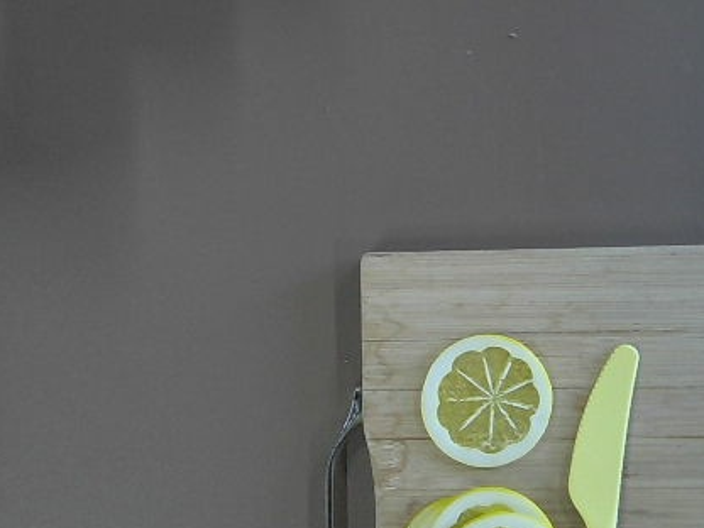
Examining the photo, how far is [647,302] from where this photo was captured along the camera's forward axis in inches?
13.01

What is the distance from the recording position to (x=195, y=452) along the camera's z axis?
1.167 feet

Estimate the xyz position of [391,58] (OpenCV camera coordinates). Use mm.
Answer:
(18, -94, 361)

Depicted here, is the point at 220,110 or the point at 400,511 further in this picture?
the point at 220,110

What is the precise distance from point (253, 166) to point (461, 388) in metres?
0.137

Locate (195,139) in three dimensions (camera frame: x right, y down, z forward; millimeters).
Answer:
(-71, -57, 366)

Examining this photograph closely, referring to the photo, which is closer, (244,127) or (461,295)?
(461,295)

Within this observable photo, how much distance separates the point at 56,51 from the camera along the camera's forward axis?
1.230ft

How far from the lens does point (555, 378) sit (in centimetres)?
33.1

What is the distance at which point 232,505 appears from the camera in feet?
1.157

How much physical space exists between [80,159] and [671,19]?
0.277m

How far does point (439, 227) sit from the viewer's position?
1.162ft

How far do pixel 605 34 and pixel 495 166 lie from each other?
7.9cm

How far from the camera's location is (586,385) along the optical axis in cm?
32.9

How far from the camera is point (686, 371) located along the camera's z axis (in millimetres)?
326

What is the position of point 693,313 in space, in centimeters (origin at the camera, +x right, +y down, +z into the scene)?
(14.6, 2.1, 32.8)

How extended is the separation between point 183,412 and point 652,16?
278 mm

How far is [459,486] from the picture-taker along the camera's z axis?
0.330 meters

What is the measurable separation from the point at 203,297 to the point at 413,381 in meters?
0.103

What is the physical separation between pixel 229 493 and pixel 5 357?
11.9 cm

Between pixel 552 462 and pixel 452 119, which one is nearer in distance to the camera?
pixel 552 462
